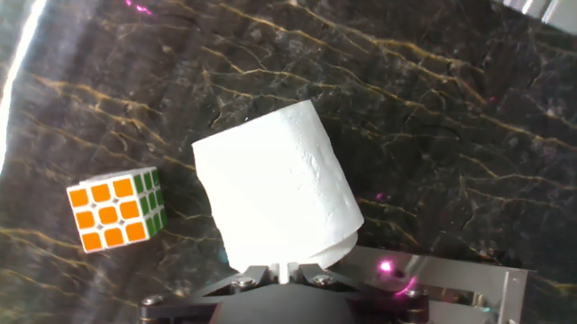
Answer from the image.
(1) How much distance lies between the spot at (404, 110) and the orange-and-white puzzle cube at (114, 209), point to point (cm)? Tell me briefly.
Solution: 26.3 centimeters or so.
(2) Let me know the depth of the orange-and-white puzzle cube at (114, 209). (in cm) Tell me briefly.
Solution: Close to 32.7 centimeters.
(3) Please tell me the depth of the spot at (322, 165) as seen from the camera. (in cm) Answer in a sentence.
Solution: The camera is 29.9 centimeters from the spot at (322, 165).
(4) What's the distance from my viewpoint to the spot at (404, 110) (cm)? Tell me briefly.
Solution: Looks like 37.2 centimeters.
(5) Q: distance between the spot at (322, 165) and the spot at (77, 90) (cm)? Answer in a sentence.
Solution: They're about 23.4 centimeters apart.
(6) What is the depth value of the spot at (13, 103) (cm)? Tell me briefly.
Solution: About 36.8 centimeters from the camera.
